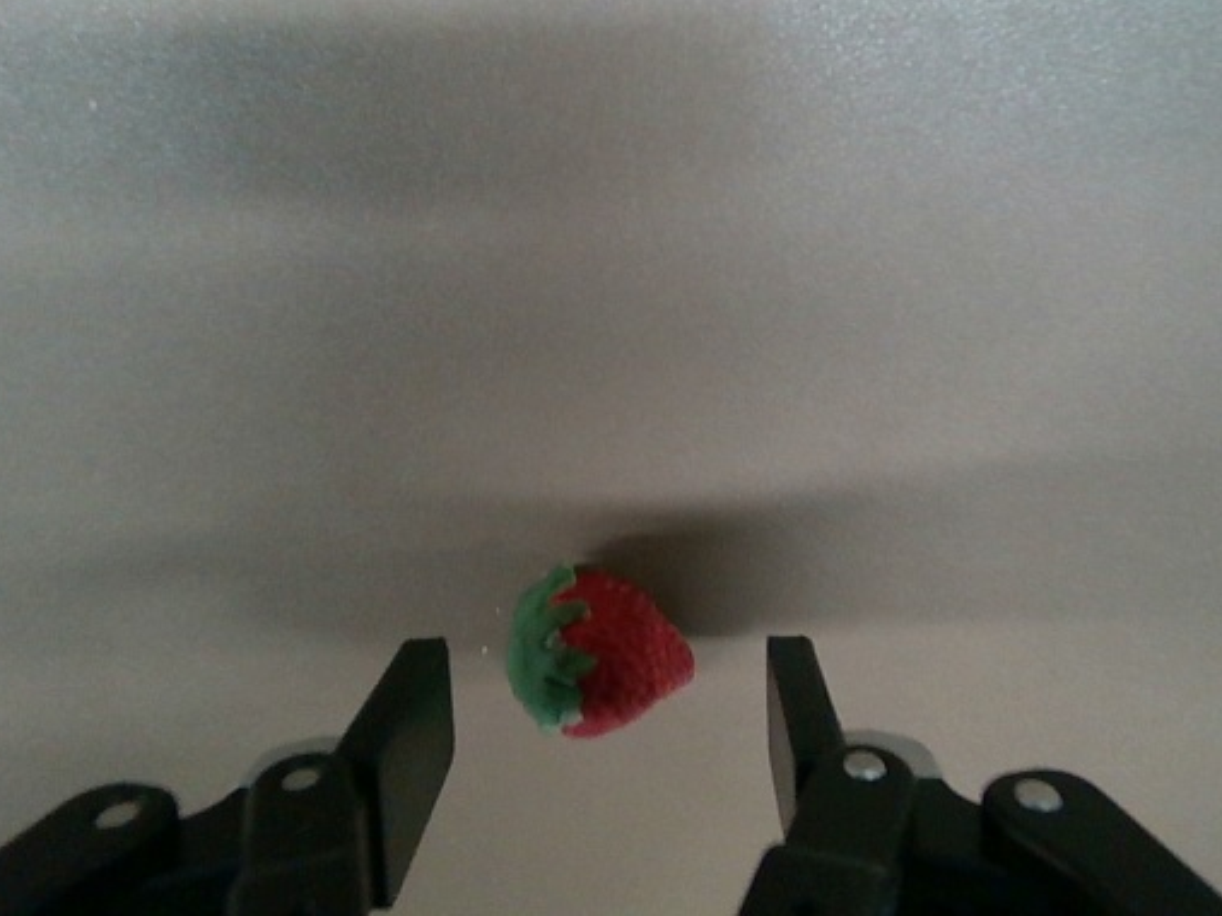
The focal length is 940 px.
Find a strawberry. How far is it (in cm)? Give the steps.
Location: (596, 652)
Opposite edges: (519, 695), (655, 603)
Size in pixels = sqrt((655 - 519)^2 + (695 - 603)^2) = 164 px
Real size ≈ 2.9 cm
Depth = focal length * real size / size in pixels = 940 * 2.9 / 164 = 16.6 cm
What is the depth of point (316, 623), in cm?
19.5
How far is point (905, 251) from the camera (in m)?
0.17
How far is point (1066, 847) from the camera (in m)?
0.10
